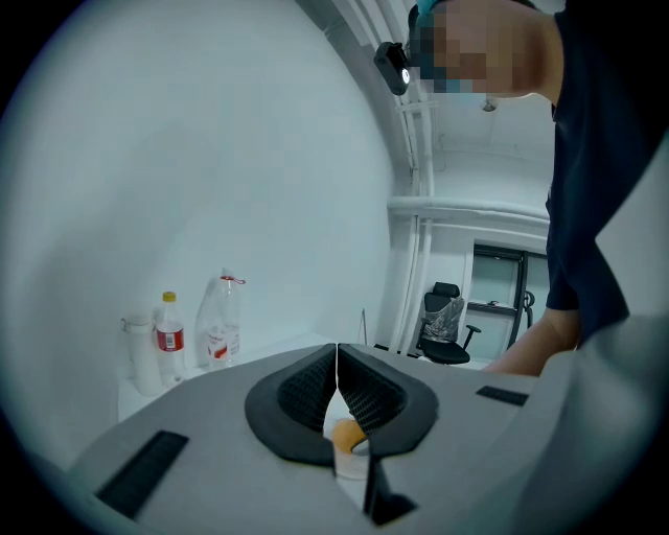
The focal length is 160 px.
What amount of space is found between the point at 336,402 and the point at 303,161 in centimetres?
90.0

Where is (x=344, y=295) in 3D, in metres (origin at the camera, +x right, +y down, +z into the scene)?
(0.071, 0.213, 1.133)

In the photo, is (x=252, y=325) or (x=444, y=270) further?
(x=444, y=270)

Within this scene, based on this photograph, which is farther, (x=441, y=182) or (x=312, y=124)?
(x=441, y=182)

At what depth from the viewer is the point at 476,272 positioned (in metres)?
1.810

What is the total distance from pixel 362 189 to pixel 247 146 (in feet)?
3.084

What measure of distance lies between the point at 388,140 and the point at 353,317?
2.155m

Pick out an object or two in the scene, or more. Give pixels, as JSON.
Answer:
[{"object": "plate", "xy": [350, 462]}]

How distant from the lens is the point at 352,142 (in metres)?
0.958

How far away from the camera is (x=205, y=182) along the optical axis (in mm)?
329

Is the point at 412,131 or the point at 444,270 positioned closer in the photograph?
the point at 412,131

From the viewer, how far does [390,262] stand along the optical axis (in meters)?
2.164

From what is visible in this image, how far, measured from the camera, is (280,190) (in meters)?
0.558

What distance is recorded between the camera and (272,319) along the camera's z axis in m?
0.604

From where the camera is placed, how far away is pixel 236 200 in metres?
0.421

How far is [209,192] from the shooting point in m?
0.346

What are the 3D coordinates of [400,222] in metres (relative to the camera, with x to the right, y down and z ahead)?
(0.951, -0.633, 2.130)

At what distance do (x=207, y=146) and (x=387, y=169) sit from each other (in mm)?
1908
